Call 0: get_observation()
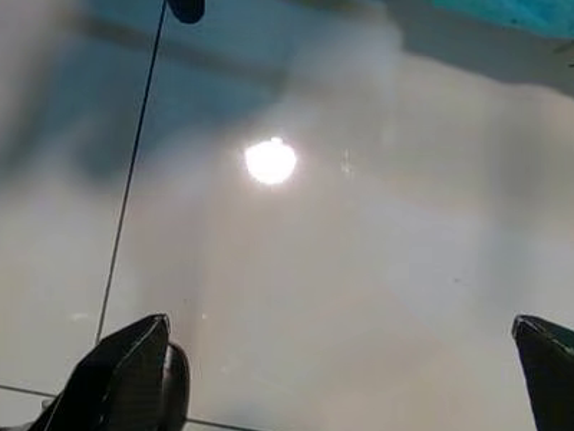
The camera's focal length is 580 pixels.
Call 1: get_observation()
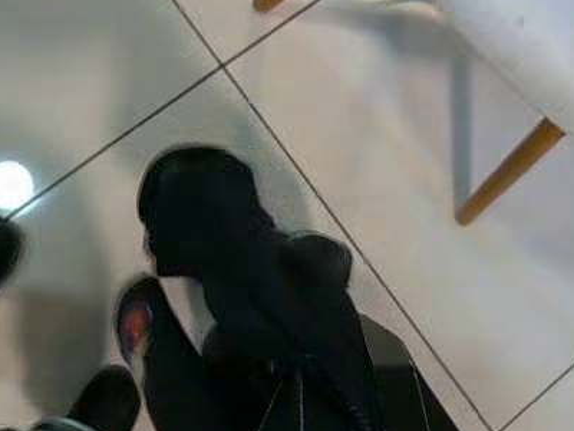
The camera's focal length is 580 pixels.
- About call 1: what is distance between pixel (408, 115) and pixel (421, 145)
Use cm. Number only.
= 4.0
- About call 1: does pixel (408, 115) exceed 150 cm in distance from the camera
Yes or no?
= no
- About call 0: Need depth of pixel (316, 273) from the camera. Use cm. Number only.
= 67.1
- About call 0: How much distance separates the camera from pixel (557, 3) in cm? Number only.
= 55.9
